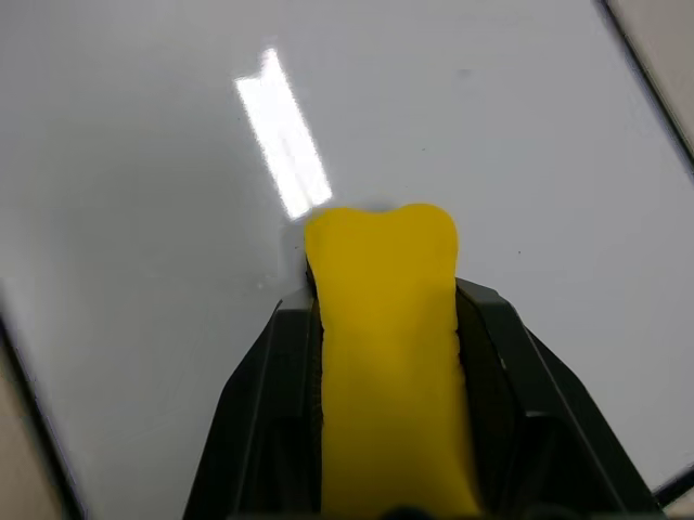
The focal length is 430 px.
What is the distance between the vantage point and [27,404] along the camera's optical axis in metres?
0.093

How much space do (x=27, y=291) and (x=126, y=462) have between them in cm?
4.5

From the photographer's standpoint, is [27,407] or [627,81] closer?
[27,407]

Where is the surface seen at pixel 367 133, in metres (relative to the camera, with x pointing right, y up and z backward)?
(0.007, 0.035, -0.119)

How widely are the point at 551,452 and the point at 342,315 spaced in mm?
41

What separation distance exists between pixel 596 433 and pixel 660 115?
0.119 meters

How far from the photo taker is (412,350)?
0.080m

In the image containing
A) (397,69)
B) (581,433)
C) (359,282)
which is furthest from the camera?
(397,69)

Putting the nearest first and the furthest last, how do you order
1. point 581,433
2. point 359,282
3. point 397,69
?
point 581,433 → point 359,282 → point 397,69

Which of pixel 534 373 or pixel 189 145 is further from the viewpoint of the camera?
pixel 189 145

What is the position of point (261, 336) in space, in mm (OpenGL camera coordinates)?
(-14, -13, -74)

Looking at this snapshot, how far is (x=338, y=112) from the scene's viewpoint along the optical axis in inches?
4.65

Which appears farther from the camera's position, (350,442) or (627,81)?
(627,81)

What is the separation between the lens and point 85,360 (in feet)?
0.318

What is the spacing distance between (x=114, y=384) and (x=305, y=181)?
0.221 ft

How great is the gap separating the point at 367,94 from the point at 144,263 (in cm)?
7.5

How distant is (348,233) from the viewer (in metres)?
0.091

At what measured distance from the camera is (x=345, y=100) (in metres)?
0.119

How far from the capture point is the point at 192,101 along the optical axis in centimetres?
11.2

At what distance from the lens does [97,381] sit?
9.7 centimetres

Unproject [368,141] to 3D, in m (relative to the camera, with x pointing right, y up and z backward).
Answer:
(0.007, 0.033, -0.119)

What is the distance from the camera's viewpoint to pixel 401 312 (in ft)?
0.275
